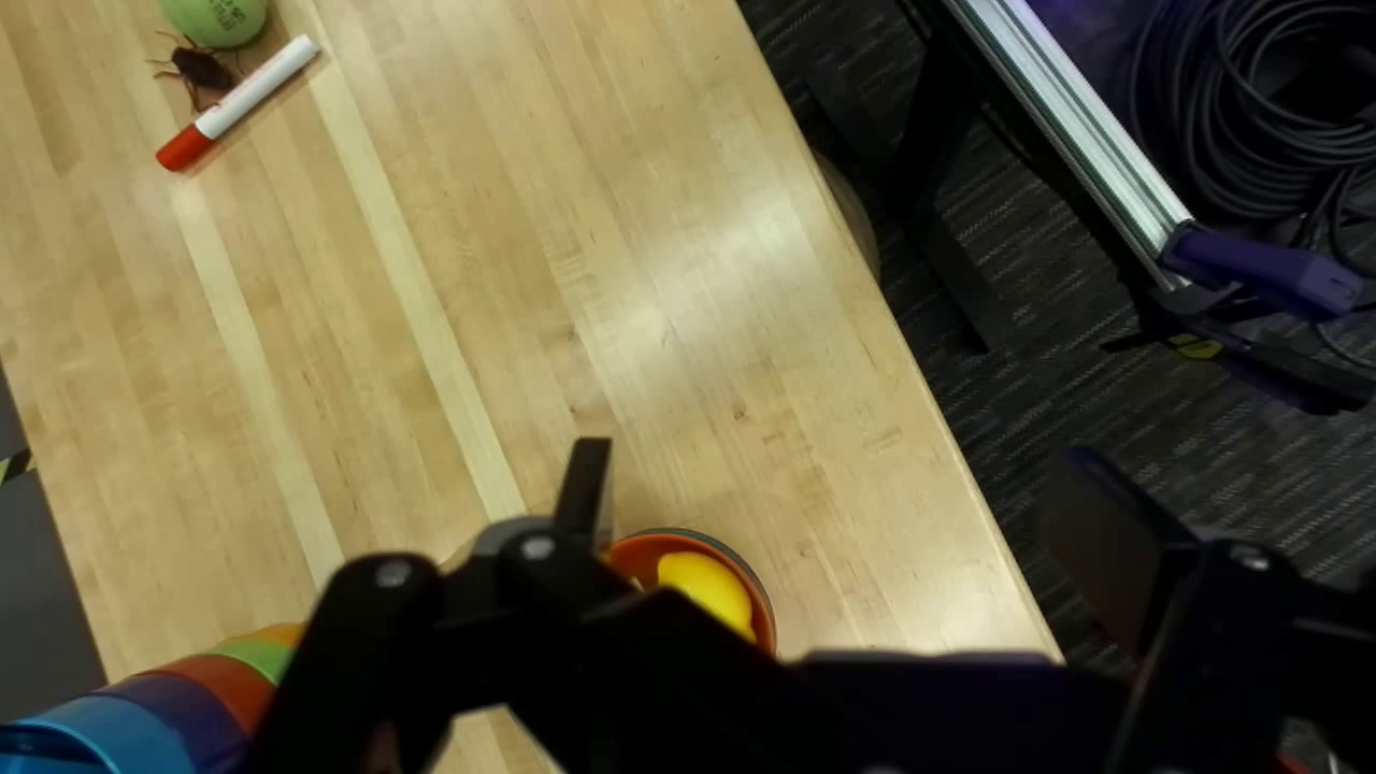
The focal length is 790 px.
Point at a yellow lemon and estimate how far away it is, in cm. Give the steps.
Position in the image: (694, 573)
Opposite edges: (663, 556), (750, 612)
Apparent size = √((750 - 663)² + (612 - 556)²) = 103 px
Physical size ≈ 5.7 cm
Distance = focal length · physical size / apparent size = 790 · 5.7 / 103 = 43.7 cm
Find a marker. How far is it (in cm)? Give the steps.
Position in the image: (298, 52)
Opposite edges: (163, 166), (311, 41)
Apparent size = √((311 - 163)² + (166 - 41)²) = 194 px
Physical size ≈ 13.6 cm
Distance = focal length · physical size / apparent size = 790 · 13.6 / 194 = 55.4 cm
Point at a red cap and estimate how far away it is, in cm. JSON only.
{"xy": [184, 148], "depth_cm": 54.7}
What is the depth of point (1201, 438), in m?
1.355
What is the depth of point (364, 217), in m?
0.541
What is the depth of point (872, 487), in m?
0.476
